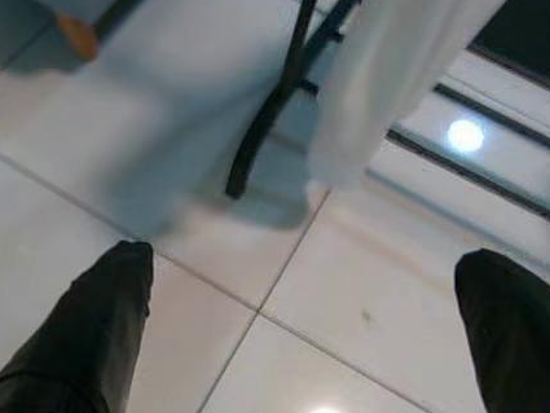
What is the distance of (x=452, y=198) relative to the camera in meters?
0.819

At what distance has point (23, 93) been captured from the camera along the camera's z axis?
0.833 metres

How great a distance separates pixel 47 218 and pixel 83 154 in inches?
4.65

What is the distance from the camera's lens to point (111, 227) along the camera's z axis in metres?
0.748

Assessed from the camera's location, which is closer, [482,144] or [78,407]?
[78,407]

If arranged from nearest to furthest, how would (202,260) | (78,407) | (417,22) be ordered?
1. (78,407)
2. (417,22)
3. (202,260)

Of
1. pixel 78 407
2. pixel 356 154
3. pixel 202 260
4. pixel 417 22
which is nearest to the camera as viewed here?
pixel 78 407

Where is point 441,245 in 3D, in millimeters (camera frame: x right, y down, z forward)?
(244, 58, 780)

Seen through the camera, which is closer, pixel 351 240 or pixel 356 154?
pixel 356 154

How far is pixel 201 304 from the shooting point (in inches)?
27.84

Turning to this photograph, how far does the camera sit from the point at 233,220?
772 mm

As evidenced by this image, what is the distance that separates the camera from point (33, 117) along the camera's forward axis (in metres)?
0.817

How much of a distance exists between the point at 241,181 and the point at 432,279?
30.7 centimetres

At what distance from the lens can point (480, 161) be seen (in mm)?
851

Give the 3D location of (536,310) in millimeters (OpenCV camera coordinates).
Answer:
(39, 16, 80)

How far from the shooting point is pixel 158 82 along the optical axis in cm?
87.4

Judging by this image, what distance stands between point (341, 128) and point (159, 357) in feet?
1.223

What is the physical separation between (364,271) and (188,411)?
30.3cm

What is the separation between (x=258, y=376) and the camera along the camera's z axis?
674mm

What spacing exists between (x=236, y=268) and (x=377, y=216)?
226 mm

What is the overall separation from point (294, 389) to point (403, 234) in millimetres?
275

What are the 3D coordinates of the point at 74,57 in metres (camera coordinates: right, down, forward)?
(-0.340, -0.251, 0.875)

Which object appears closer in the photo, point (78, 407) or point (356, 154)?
point (78, 407)
